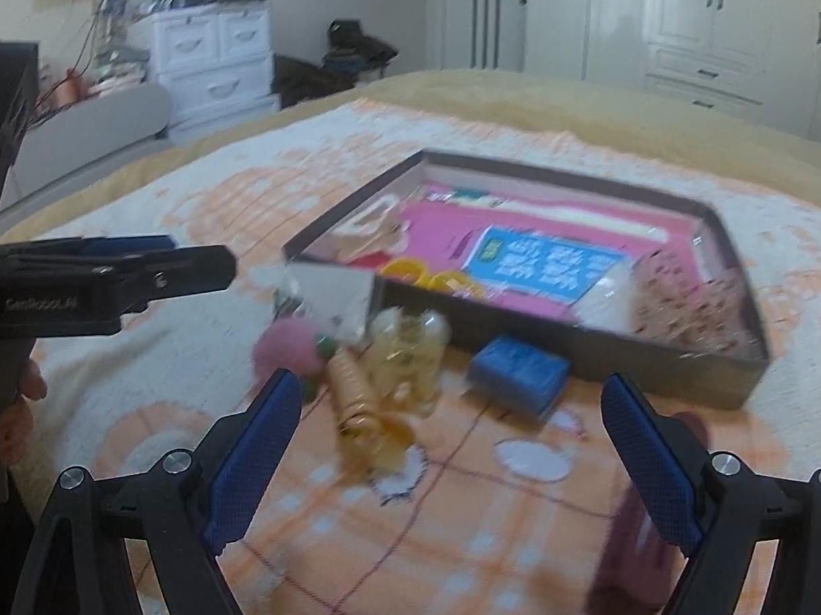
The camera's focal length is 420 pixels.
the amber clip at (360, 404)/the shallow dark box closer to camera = the amber clip
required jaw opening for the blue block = 4.6 centimeters
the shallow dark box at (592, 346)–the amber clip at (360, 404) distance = 11.6 centimeters
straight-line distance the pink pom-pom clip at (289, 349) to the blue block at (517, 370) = 10.9 centimeters
